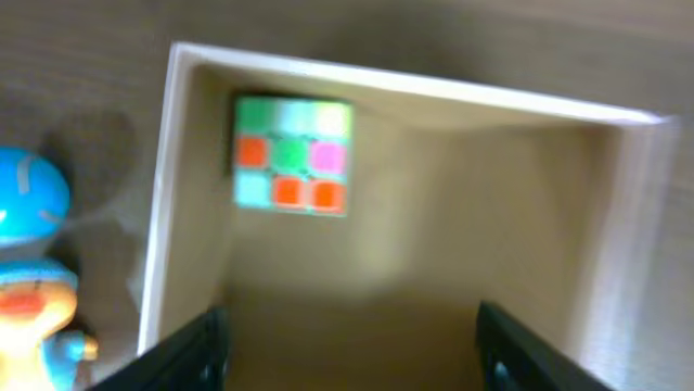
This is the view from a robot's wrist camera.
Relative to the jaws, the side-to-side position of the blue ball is 18.4 centimetres to the left.
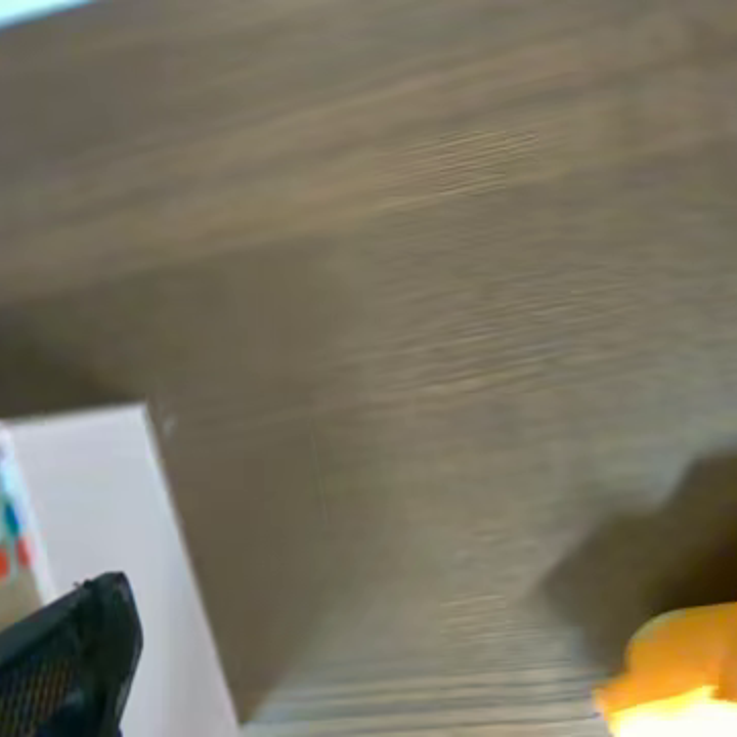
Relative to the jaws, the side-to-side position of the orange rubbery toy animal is 10.4 centimetres to the right.
